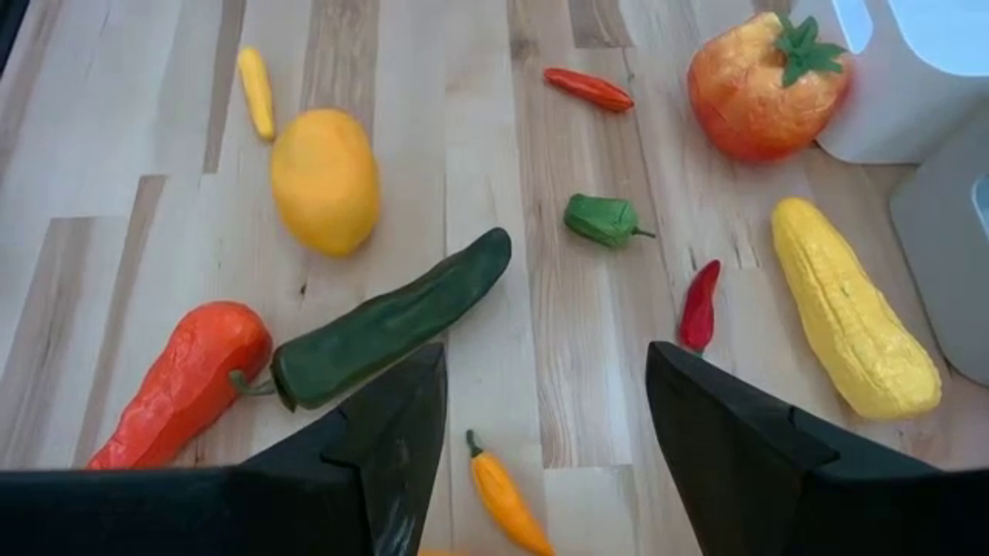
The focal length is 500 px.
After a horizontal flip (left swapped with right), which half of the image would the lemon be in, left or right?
right

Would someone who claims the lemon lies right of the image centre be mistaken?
yes

